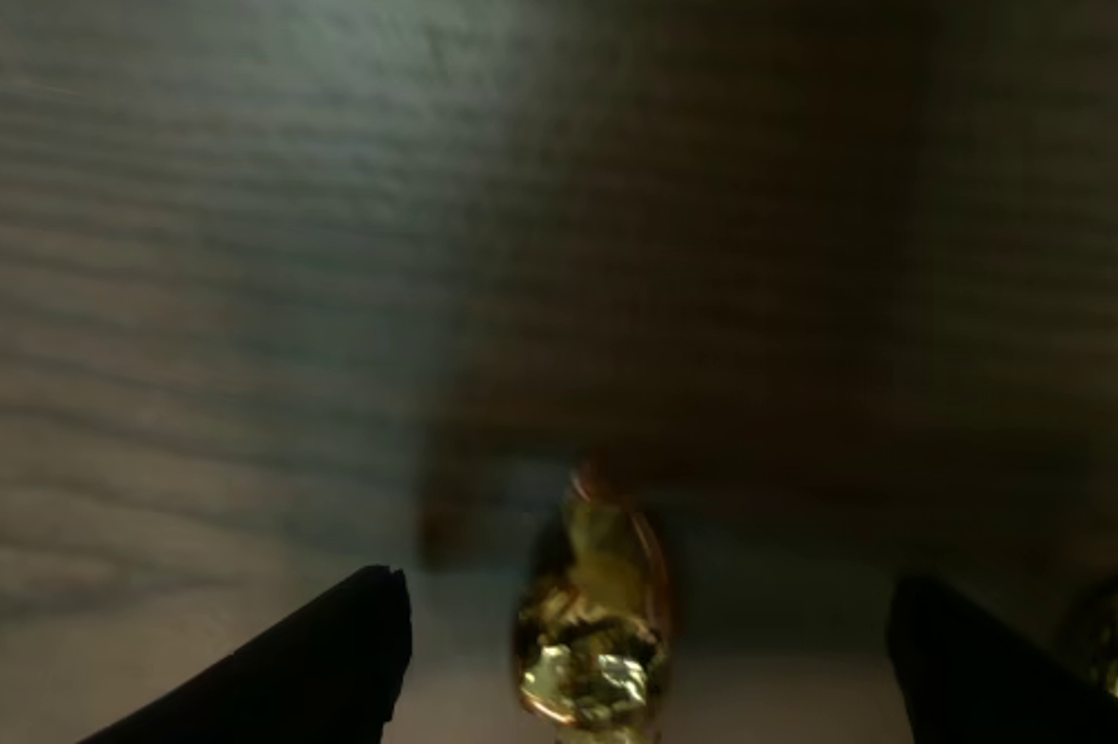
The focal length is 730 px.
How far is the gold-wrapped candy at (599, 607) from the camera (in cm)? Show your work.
Actual size ≈ 2.0 cm
Opposite edges: (520, 607), (671, 607)
Size in the image = 671 − 520 = 151 px
Distance from the camera = focal length × actual size / size in the image = 730 × 2.0 / 151 = 9.7 cm
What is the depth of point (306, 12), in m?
0.078
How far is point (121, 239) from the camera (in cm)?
8.6
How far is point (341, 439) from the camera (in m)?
0.095
